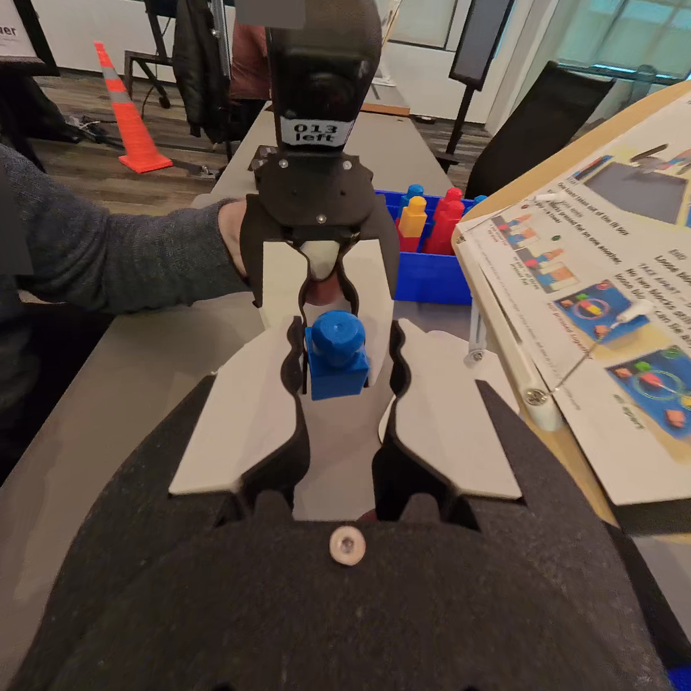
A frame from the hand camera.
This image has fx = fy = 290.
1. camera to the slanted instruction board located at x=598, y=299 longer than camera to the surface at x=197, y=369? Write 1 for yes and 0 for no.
0
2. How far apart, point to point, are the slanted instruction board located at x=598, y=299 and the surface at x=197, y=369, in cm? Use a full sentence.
The distance of the slanted instruction board located at x=598, y=299 from the surface at x=197, y=369 is about 41.2 cm.
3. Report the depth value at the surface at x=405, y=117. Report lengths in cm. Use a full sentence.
The distance from the camera to the surface at x=405, y=117 is 161.5 cm.
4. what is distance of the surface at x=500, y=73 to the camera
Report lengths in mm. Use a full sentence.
The surface at x=500, y=73 sits 3976 mm from the camera.
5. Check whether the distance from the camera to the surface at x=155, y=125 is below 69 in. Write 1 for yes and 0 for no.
0
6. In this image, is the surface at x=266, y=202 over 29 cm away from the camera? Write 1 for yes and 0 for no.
0
